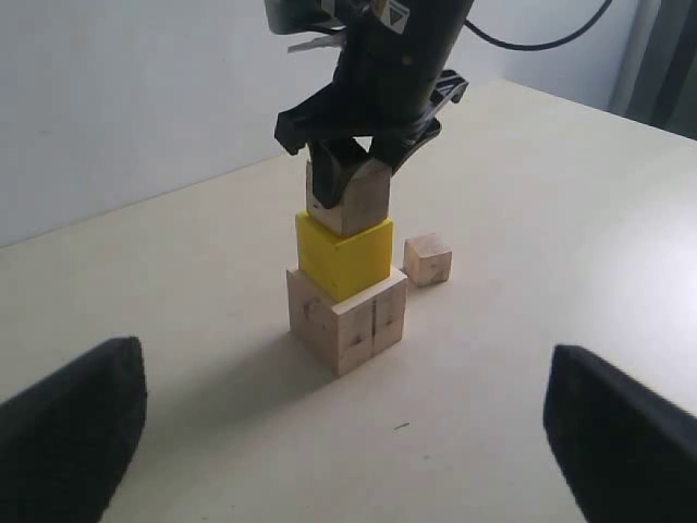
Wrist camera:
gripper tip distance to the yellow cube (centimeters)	31.4
